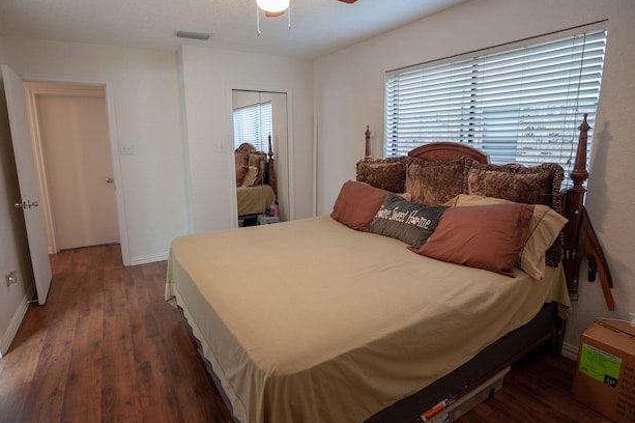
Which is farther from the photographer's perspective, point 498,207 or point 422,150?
point 422,150

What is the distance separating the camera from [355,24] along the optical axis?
3037 millimetres

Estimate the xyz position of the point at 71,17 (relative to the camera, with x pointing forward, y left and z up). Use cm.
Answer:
(271, 198, 157)

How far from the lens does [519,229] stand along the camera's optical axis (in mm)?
1922

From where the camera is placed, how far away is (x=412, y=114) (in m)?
3.22

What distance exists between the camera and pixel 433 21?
2.86m

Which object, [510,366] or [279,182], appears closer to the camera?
[510,366]

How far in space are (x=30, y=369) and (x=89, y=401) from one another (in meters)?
0.61

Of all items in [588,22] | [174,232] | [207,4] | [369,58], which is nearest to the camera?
[588,22]

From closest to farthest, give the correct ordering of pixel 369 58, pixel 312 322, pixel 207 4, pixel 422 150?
1. pixel 312 322
2. pixel 207 4
3. pixel 422 150
4. pixel 369 58

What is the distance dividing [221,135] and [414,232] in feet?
8.56

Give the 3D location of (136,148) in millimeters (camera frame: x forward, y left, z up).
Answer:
(3834, 2065, 715)

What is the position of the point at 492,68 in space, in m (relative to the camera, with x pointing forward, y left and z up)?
(2.54, -1.30, 1.06)

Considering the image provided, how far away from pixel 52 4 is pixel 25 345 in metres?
2.47

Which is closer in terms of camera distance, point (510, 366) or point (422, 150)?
point (510, 366)

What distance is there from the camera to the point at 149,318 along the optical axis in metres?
2.75

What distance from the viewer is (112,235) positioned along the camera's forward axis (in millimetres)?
4805

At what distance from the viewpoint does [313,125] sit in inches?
178

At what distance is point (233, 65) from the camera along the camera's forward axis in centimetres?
389

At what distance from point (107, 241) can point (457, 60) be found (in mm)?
4889

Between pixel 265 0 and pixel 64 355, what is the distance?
2554mm

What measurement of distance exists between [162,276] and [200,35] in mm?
2488

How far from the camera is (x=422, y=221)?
237cm
